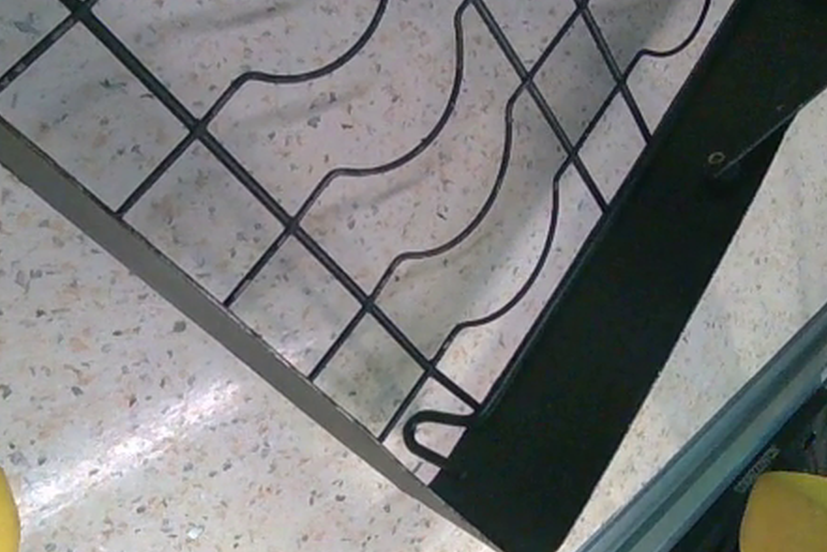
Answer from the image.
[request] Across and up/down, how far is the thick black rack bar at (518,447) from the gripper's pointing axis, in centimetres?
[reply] right: 4.5 cm, then down: 8.9 cm
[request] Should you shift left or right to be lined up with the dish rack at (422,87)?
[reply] right
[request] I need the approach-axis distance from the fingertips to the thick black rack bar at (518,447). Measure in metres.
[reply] roughly 0.108 m
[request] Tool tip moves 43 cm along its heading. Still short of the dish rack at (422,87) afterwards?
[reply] no
